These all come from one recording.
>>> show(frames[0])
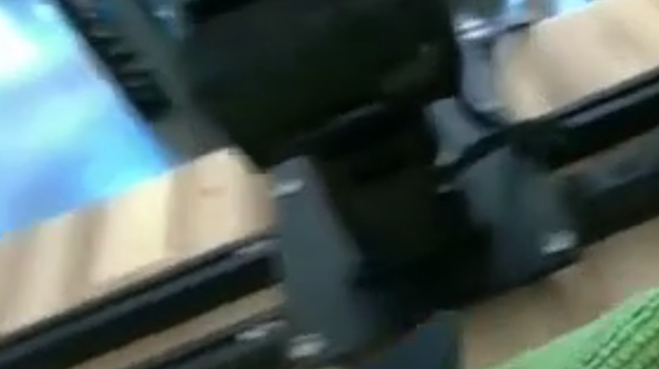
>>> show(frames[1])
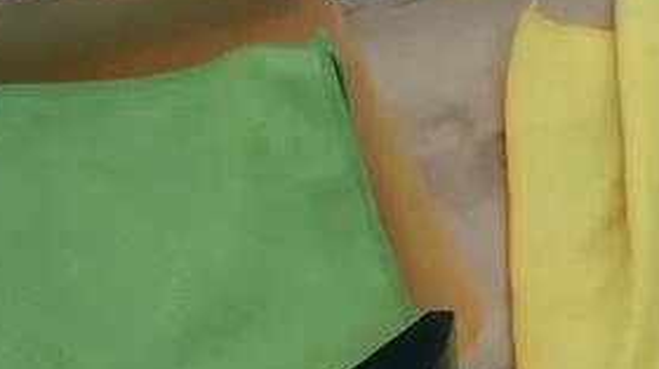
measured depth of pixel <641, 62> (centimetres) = 39.2
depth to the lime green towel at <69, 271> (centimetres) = 29.8
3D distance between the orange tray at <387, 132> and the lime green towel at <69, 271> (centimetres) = 12.9
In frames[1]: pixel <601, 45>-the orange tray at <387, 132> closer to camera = orange tray at <387, 132>
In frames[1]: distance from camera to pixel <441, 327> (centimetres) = 9.6
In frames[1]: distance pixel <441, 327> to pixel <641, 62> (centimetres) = 34.4
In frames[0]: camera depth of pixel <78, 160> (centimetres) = 244.9
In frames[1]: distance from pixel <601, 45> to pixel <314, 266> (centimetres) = 20.5
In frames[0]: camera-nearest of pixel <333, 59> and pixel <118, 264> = pixel <333, 59>
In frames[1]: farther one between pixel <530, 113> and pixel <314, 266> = pixel <530, 113>
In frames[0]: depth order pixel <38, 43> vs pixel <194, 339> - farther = pixel <38, 43>
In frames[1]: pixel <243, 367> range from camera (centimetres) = 29.1
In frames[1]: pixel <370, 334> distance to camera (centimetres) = 30.1
